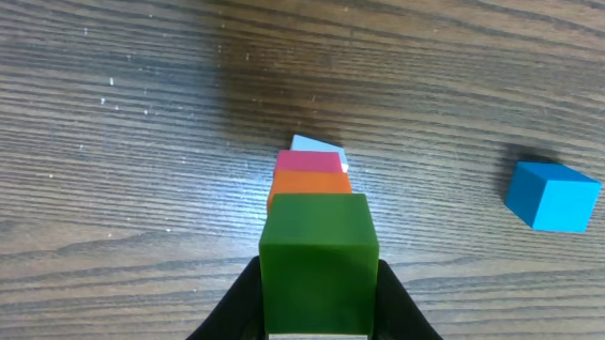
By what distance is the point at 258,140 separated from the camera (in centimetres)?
17.7

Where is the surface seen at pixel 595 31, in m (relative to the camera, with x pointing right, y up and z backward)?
(0.135, 0.064, -0.156)

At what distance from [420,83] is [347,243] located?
11.7 centimetres

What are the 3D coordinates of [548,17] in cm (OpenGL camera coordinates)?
(11.2, 6.9, -15.5)

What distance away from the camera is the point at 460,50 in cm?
16.0

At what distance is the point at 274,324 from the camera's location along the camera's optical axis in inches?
2.70

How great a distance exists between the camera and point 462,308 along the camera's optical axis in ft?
0.69

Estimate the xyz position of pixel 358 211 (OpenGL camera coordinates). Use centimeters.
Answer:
(1.4, -1.0, -8.7)

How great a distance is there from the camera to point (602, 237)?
19.2 cm

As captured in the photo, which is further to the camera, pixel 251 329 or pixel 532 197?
pixel 532 197

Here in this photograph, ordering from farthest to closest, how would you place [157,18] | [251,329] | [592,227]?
[592,227], [157,18], [251,329]

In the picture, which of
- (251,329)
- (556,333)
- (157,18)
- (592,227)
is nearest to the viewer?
(251,329)

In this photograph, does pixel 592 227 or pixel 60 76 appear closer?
pixel 60 76

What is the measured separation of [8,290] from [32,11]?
159 mm

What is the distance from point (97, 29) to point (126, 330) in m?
0.17

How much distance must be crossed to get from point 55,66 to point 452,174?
0.20 metres

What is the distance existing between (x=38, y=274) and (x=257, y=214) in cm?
13.4

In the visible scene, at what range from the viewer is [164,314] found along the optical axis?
0.21 meters

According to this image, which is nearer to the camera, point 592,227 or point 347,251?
point 347,251

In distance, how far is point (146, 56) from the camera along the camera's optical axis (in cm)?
16.4

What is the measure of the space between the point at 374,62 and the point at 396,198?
0.234 feet

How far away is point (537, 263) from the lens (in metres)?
0.20

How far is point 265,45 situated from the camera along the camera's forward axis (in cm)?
16.2
